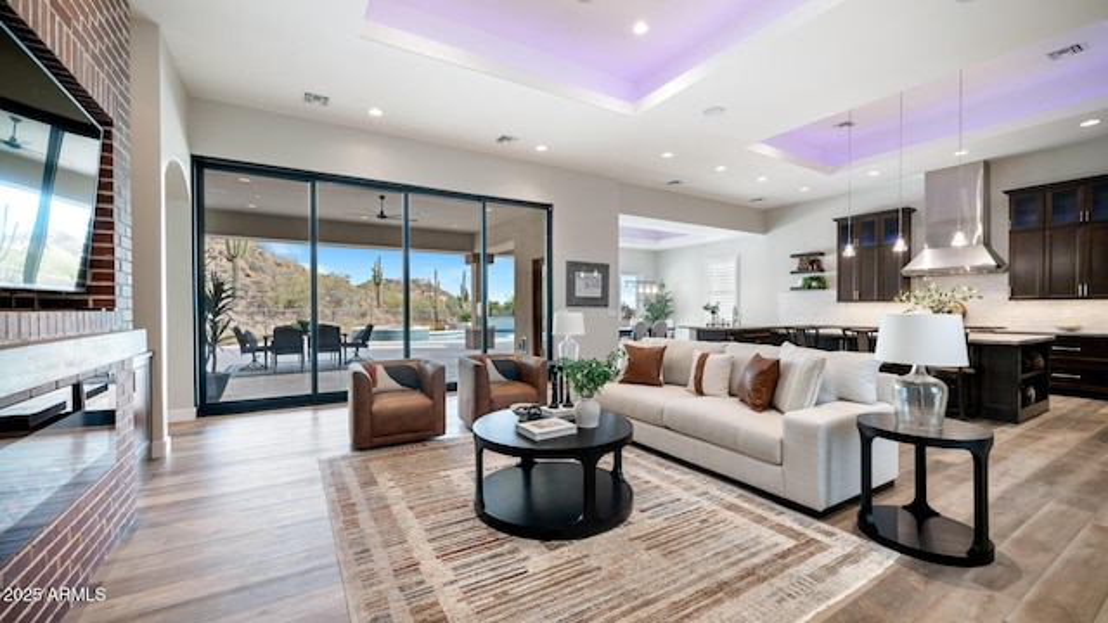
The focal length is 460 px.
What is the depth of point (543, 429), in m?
2.74
